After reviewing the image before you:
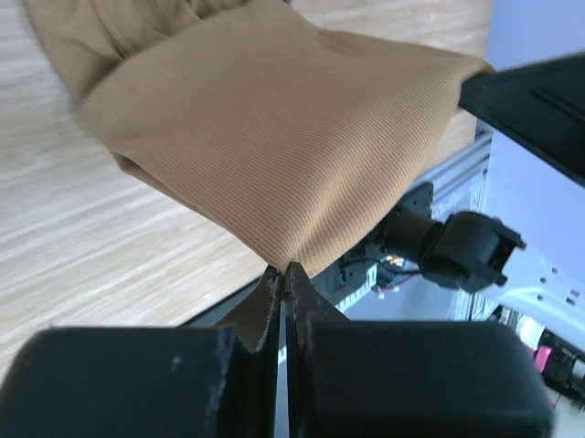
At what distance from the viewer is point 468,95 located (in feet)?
0.622

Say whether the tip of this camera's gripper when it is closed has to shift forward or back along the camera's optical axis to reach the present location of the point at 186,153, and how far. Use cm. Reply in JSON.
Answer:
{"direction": "forward", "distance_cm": 2.2}

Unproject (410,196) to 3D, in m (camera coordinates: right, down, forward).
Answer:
(0.162, -0.034, 0.496)

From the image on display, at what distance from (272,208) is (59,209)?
0.524 feet

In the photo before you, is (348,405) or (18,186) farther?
(18,186)

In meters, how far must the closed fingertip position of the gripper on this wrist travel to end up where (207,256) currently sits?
0.177

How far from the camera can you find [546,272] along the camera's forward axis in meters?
0.367

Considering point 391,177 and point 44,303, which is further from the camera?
point 44,303

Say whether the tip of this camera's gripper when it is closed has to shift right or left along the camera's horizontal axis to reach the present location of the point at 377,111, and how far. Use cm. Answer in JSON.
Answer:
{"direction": "right", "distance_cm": 4.2}

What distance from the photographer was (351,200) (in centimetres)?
15.6

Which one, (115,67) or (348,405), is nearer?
(348,405)

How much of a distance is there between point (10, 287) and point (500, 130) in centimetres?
29.8

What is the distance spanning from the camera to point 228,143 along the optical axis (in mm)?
169

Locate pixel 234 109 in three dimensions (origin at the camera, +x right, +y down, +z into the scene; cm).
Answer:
(-3.0, -5.7, 18.4)

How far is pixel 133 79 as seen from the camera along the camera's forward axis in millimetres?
198

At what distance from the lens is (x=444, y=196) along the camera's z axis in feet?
1.913

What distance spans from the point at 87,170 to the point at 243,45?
0.127 m

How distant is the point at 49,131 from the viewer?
20.7 cm

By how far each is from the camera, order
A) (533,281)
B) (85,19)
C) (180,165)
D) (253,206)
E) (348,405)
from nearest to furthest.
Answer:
(348,405)
(253,206)
(180,165)
(85,19)
(533,281)

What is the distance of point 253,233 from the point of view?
0.141m

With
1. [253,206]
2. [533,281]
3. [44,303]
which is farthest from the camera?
[533,281]

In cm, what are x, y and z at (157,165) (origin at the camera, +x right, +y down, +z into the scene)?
(-6.6, -2.7, 17.3)

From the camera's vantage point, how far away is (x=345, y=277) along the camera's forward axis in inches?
17.72

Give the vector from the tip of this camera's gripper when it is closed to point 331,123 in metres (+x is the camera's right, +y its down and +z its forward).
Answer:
(0.020, -0.062, 0.013)

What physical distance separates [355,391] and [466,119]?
614 mm

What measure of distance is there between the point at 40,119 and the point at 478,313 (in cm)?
101.4

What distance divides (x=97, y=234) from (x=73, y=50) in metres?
0.114
